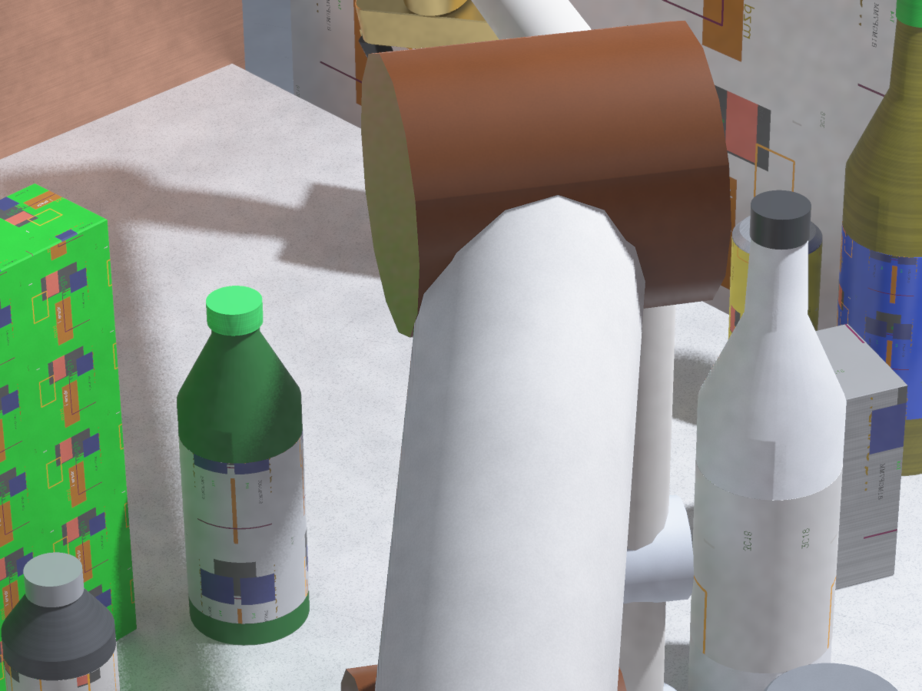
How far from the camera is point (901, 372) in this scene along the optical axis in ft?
6.524

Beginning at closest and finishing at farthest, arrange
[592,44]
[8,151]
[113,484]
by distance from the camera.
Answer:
[592,44] → [113,484] → [8,151]

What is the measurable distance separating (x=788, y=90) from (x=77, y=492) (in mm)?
593

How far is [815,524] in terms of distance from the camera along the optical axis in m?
1.757

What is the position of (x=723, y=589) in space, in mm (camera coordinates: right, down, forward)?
(136, 127, 1780)

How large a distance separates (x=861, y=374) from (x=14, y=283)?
0.473 metres

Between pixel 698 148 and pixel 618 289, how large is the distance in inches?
2.31

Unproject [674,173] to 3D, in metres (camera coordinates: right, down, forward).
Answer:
(0.075, -0.061, 1.210)

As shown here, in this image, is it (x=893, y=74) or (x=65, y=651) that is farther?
(x=893, y=74)

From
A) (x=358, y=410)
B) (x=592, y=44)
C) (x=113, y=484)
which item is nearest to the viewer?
(x=592, y=44)

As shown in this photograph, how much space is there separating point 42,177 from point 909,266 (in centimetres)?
67.6

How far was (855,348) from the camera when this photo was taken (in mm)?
1905

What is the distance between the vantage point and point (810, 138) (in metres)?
2.178

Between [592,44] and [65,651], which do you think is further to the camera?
[65,651]

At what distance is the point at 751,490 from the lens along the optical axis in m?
1.740

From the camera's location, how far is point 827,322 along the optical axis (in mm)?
2231

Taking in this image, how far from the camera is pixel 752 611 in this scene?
1.778 m

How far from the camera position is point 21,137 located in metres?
2.377

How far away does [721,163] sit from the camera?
1.213 m

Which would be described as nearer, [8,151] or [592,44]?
[592,44]

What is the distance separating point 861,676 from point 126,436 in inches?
22.12

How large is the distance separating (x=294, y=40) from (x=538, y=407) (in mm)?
1423

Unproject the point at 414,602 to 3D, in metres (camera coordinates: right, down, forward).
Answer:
(-0.015, 0.085, 1.136)
